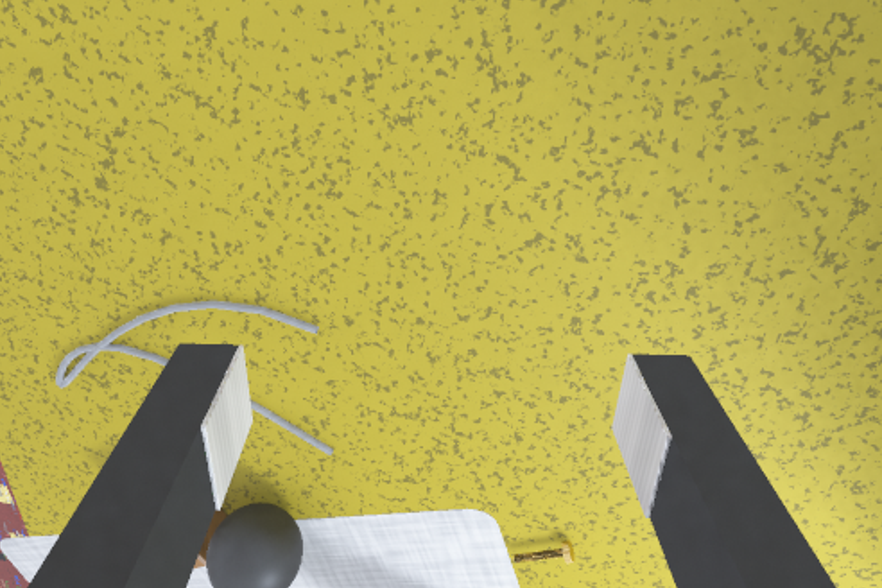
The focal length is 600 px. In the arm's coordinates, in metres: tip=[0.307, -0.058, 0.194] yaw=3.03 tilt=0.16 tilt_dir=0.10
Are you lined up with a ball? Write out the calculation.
Ball: at (255, 554)
Spot straight below the gripper: (492, 129)
Gap right in the picture ≈ -0.112 m
Gap up in the picture ≈ -0.246 m
Picture right, in the arm's axes = (cos(yaw), sin(yaw)) = (cos(3.03), sin(3.03)) = (-0.994, 0.111)
Picture up, in the arm's axes = (-sin(yaw), cos(yaw)) = (-0.111, -0.994)
Move = gap right · picture right + gap up · picture up = -0.112 · (-0.994, 0.111) + (-0.246) · (-0.111, -0.994) = (0.139, 0.232) m
Goal = tip + move = (0.307, -0.058) + (0.139, 0.232) = (0.446, 0.174) m
Distance to move = √(0.139² + 0.232²) = 0.270 m
Lined up (within 0.02 m)? 0.270 ≥ 0.02, so no
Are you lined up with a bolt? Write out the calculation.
Bolt: at (549, 554)
Spot straight below the gripper: (492, 129)
Gap right in the picture ≈ 0.056 m
Gap up in the picture ≈ -0.255 m
Picture right, in the arm's axes = (cos(yaw), sin(yaw)) = (cos(3.03), sin(3.03)) = (-0.994, 0.111)
Picture up, in the arm's axes = (-sin(yaw), cos(yaw)) = (-0.111, -0.994)
Move = gap right · picture right + gap up · picture up = 0.056 · (-0.994, 0.111) + (-0.255) · (-0.111, -0.994) = (-0.027, 0.260) m
Goal = tip + move = (0.307, -0.058) + (-0.027, 0.260) = (0.280, 0.202) m
Distance to move = √((-0.027)² + 0.260²) = 0.261 m
Lined up (within 0.02 m)? 0.261 ≥ 0.02, so no
